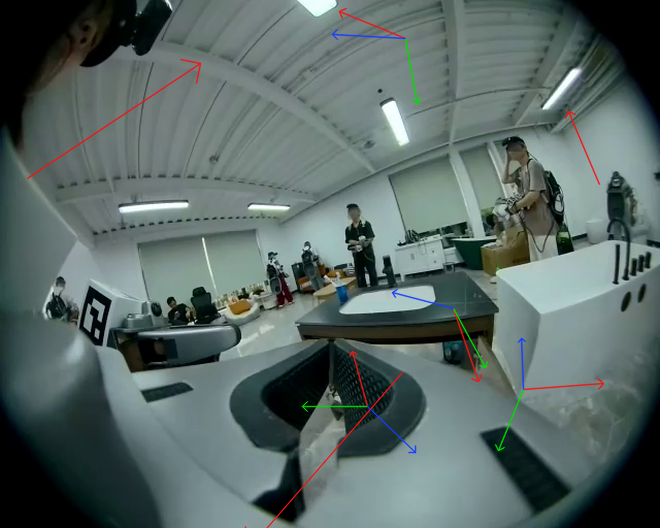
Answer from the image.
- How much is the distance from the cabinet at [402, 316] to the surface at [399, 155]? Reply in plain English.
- The distance of the cabinet at [402, 316] from the surface at [399, 155] is about 3.96 m.
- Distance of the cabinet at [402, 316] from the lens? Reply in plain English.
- The cabinet at [402, 316] appears at a camera distance of 0.51 m.
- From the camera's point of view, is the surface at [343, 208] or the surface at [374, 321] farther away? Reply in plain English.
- Between the surface at [343, 208] and the surface at [374, 321], the one that lies farther from the camera is the surface at [343, 208].
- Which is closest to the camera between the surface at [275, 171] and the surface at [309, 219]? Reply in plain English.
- Measured from the camera, the closer of the surface at [275, 171] and the surface at [309, 219] is the surface at [275, 171].
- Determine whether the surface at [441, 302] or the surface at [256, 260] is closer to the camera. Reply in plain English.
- Checking the surface at [441, 302] against the surface at [256, 260], the one with less depth is the surface at [441, 302].
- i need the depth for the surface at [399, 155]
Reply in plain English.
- Along the camera's viewing axis, the surface at [399, 155] is 3.05 m out.
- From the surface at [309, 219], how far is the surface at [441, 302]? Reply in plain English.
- The surface at [441, 302] lies at a distance from the surface at [309, 219] of about 4.91 m.
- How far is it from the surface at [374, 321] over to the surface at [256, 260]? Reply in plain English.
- Straight-line distance, the surface at [374, 321] to the surface at [256, 260]: 5.21 m.
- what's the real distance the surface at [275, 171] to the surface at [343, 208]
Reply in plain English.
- The surface at [275, 171] and the surface at [343, 208] sit about 2.19 m from each other.
